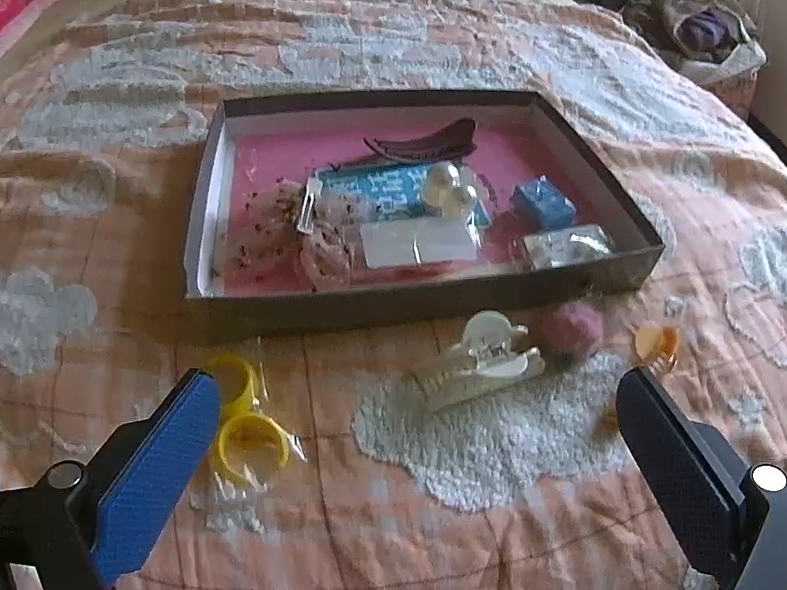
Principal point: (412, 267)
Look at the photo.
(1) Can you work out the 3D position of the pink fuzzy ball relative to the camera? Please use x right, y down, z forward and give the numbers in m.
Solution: (0.087, 0.052, 0.270)
